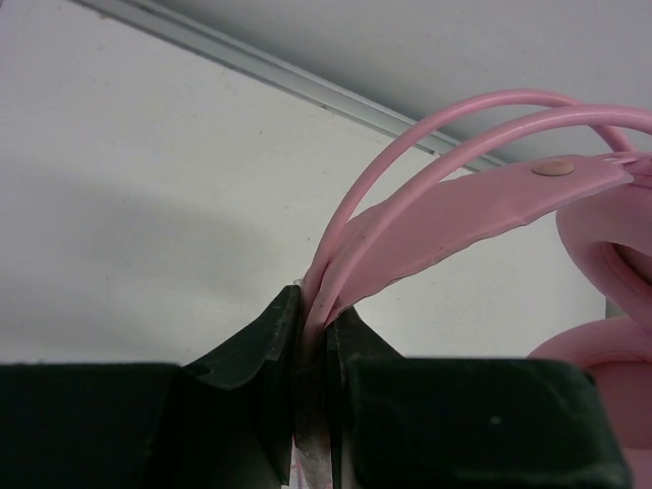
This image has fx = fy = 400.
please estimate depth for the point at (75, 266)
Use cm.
44.2 centimeters
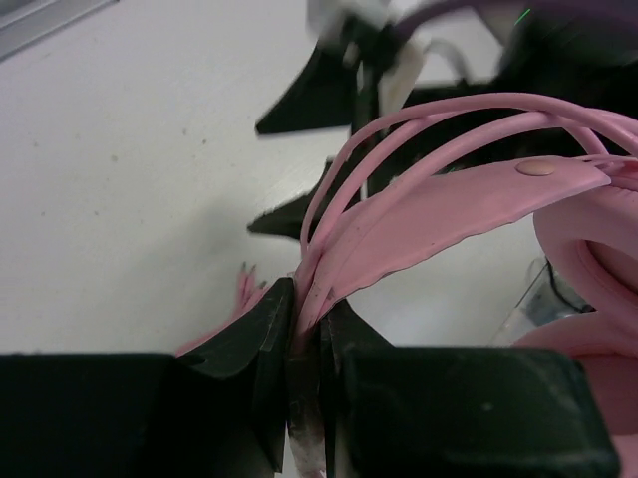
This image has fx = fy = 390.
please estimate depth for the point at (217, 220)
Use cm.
49.3 centimeters
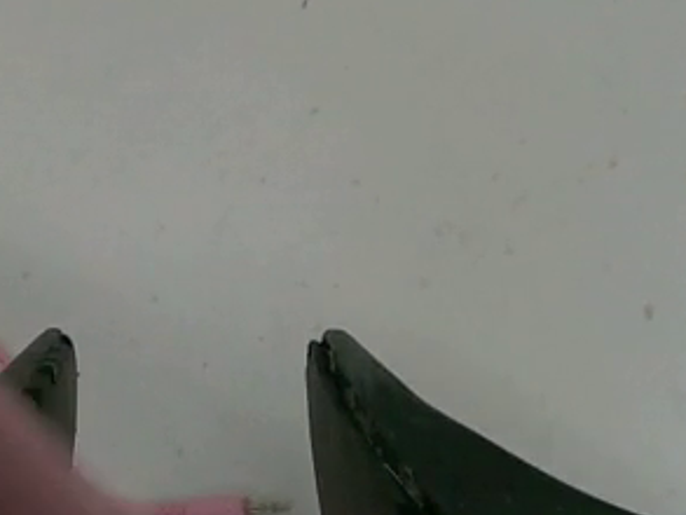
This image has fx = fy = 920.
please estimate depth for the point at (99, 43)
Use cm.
38.1 centimeters
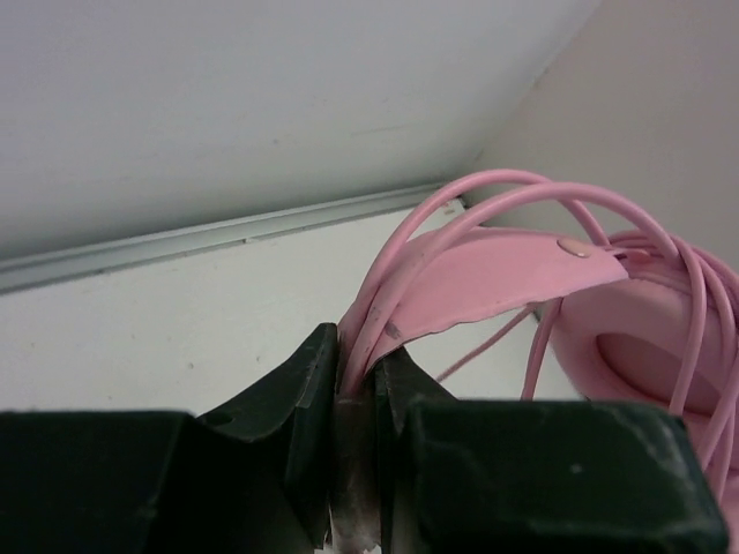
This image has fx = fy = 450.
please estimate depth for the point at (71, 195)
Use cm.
56.5 centimeters
